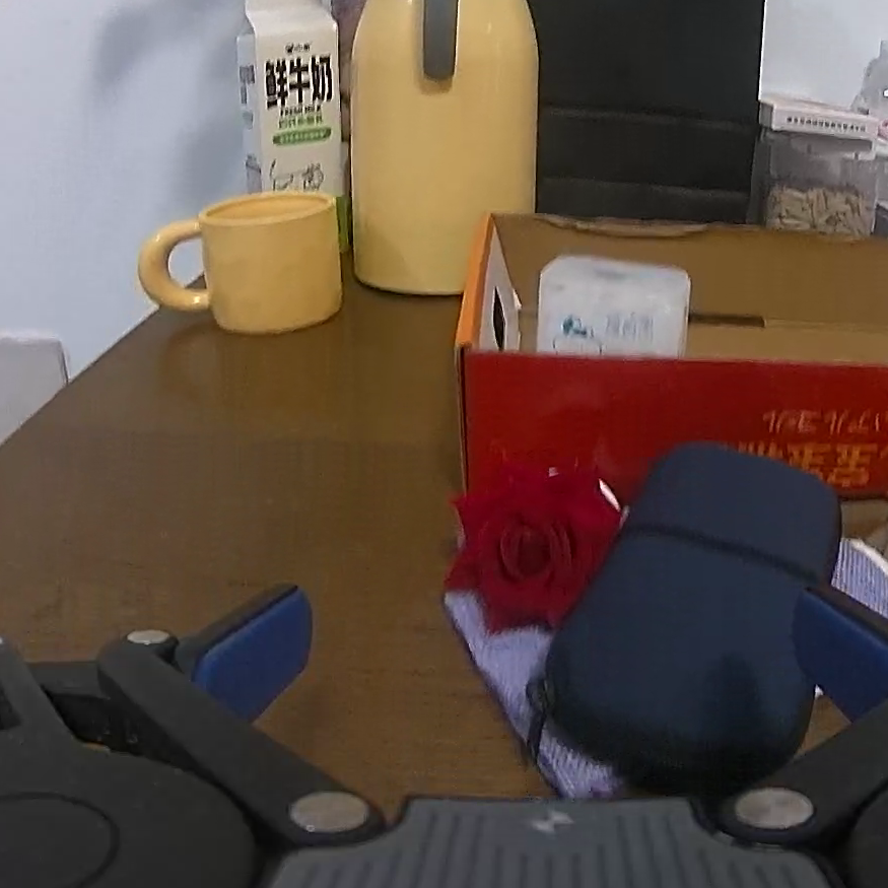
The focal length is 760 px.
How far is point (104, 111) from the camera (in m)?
0.71
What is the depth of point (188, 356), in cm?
43.3
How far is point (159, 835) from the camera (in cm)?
5.0
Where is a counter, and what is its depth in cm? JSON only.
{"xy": [234, 477], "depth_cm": 32.0}
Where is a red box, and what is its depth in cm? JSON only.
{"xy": [793, 416], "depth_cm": 28.9}
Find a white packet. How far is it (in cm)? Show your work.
Position in the image: (612, 310)
Edge pixels: (538, 302), (688, 315)
Size in the image = sqrt((688 - 538)^2 + (315 - 302)^2) = 151 px
True size ≈ 6.4 cm
Depth = focal length * true size / size in the image = 760 * 6.4 / 151 = 32.2 cm
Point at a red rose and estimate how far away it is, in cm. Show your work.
Position in the image: (531, 538)
Edge pixels: (524, 627), (544, 467)
Size in the image = sqrt((544 - 524)^2 + (627 - 467)^2) = 161 px
True size ≈ 5.2 cm
Depth = focal length * true size / size in the image = 760 * 5.2 / 161 = 24.5 cm
